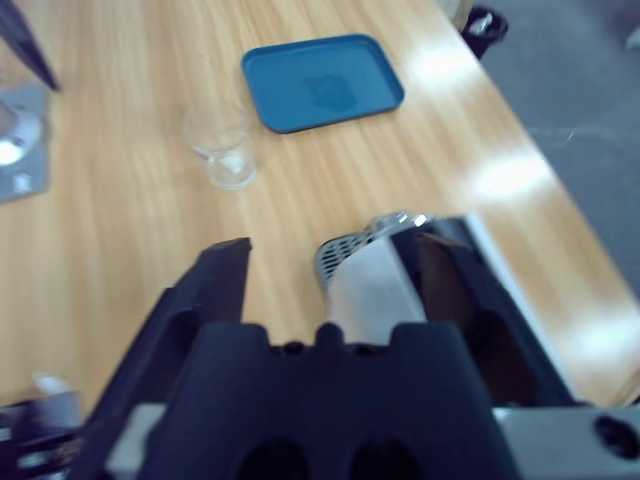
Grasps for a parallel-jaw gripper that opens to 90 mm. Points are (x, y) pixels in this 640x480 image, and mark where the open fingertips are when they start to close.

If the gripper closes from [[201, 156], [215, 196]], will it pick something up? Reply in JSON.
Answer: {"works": false, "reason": "slips"}

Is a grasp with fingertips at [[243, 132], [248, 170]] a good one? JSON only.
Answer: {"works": false, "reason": "slips"}

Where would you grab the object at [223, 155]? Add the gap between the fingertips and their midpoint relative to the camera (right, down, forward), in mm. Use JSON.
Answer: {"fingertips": [[215, 147], [219, 187]], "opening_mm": 65, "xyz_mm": [-150, -118, 401]}

